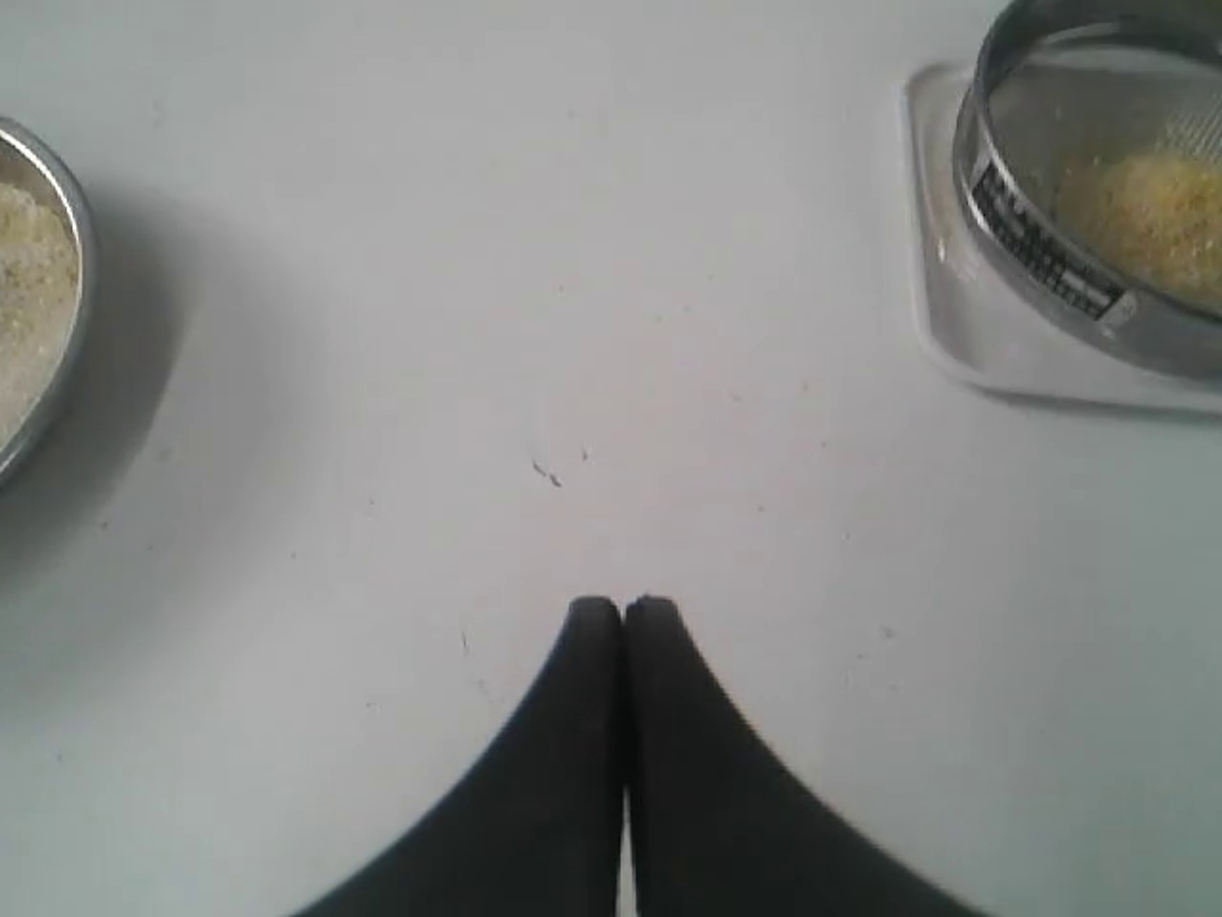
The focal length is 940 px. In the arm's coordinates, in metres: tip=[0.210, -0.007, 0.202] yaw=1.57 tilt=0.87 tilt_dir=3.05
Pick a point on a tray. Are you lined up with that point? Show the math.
Tray: pixel (955, 323)
Going straight down, the gripper lands at: (547, 827)
Error right in the picture ≈ 0.168 m
Error up in the picture ≈ 0.198 m
Picture right, in the arm's axes = (cos(yaw), sin(yaw)) = (cos(1.57), sin(1.57)) = (0.001, 1.000)
Picture up, in the arm's axes = (-sin(yaw), cos(yaw)) = (-1.000, 0.001)
Move = error right × picture right + error up × picture up = 0.168 × (0.001, 1.000) + 0.198 × (-1.000, 0.001) = (-0.198, 0.168) m
New position = tip + move = (0.210, -0.007) + (-0.198, 0.168) = (0.012, 0.161) m
Length of the move = √((-0.198)² + 0.168²) = 0.260 m
Lined up (within 0.02 m)? 0.260 ≥ 0.02, so no
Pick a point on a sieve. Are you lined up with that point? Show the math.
Sieve: pixel (1072, 249)
Going straight down, the gripper lands at: (547, 827)
Error right in the picture ≈ 0.194 m
Error up in the picture ≈ 0.202 m
Picture right, in the arm's axes = (cos(yaw), sin(yaw)) = (cos(1.57), sin(1.57)) = (0.001, 1.000)
Picture up, in the arm's axes = (-sin(yaw), cos(yaw)) = (-1.000, 0.001)
Move = error right × picture right + error up × picture up = 0.194 × (0.001, 1.000) + 0.202 × (-1.000, 0.001) = (-0.202, 0.194) m
New position = tip + move = (0.210, -0.007) + (-0.202, 0.194) = (0.008, 0.187) m
Length of the move = √((-0.202)² + 0.194²) = 0.280 m
Lined up (within 0.02 m)? 0.280 ≥ 0.02, so no
